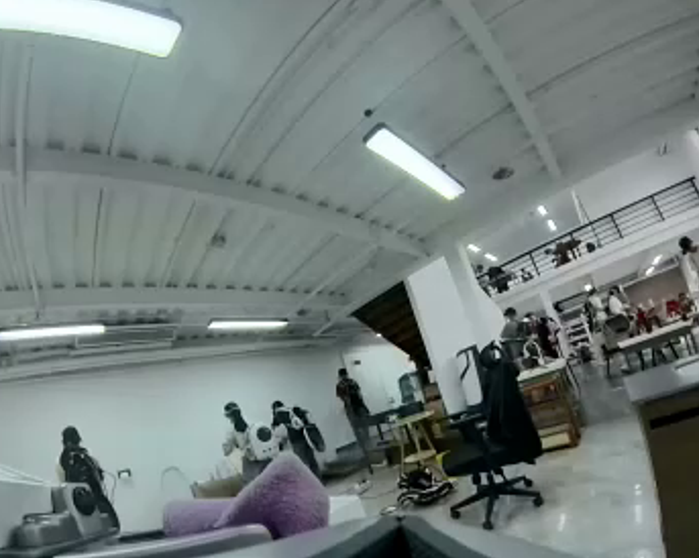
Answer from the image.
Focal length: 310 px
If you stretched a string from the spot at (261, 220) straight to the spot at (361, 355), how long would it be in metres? About 3.10m
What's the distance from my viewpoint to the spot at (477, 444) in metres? About 1.57m
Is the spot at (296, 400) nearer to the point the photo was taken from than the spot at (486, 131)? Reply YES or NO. NO
